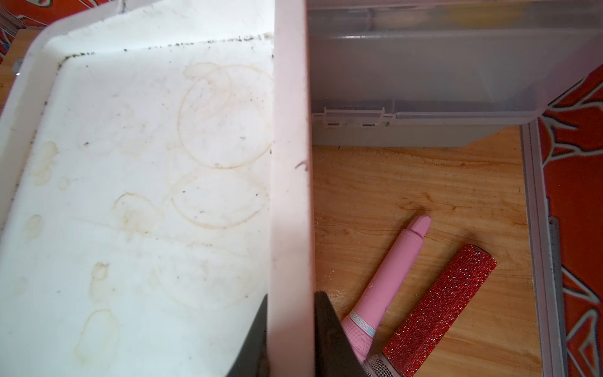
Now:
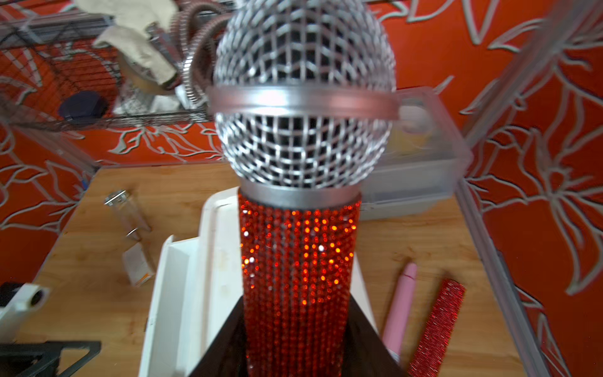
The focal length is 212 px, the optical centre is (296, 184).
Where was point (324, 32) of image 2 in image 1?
moved
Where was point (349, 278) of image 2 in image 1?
moved
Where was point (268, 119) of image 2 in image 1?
moved
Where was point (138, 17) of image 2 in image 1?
out of view
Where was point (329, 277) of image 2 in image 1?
moved
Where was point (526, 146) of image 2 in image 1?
out of view
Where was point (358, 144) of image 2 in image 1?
moved
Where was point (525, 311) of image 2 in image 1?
[563, 299]
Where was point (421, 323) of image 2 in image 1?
[416, 293]
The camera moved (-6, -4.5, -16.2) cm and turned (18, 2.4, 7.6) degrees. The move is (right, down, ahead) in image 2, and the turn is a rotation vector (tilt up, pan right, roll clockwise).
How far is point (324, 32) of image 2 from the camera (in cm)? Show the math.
Match in image 1: it moved, so can't triangulate
Depth by eye ≈ 4.9 cm
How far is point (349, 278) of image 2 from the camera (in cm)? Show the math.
Match in image 1: it moved, so can't triangulate
Depth by eye ≈ 6.7 cm
